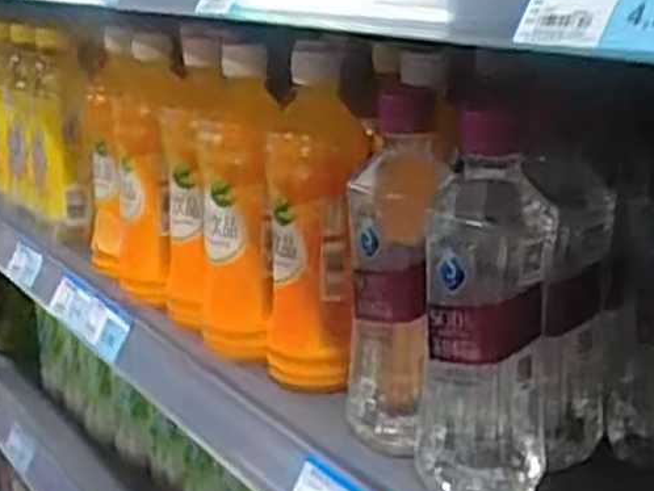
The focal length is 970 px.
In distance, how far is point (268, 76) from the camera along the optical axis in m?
0.64

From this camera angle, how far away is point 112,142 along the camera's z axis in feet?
2.58

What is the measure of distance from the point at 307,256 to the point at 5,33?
572 millimetres

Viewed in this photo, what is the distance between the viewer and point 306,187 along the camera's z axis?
1.945 ft

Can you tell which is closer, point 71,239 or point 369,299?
point 369,299

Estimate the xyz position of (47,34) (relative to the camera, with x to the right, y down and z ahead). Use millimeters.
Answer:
(-271, -205, 943)

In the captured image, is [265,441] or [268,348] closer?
[265,441]

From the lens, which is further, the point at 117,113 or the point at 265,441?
the point at 117,113

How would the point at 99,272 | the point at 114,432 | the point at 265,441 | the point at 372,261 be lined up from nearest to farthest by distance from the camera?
the point at 372,261 → the point at 265,441 → the point at 99,272 → the point at 114,432

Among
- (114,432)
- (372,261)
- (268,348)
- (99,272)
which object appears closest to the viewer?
(372,261)

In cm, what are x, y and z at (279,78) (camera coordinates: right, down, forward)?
(-3.1, -10.7, 62.0)

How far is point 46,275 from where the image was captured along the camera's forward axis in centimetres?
92.8

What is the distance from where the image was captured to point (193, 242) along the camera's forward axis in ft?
2.39

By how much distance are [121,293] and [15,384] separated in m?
0.52

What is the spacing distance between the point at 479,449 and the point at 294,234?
0.597 feet

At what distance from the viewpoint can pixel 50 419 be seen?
45.58 inches

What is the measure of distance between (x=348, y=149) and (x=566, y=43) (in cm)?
28.5

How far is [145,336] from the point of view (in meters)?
0.75

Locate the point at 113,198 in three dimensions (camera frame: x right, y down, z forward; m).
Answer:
(-0.181, -0.040, 0.823)

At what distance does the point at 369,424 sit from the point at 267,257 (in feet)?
0.49

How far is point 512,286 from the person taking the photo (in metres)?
0.47

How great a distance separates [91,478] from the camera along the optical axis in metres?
1.04

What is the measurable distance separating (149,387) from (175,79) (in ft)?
0.76
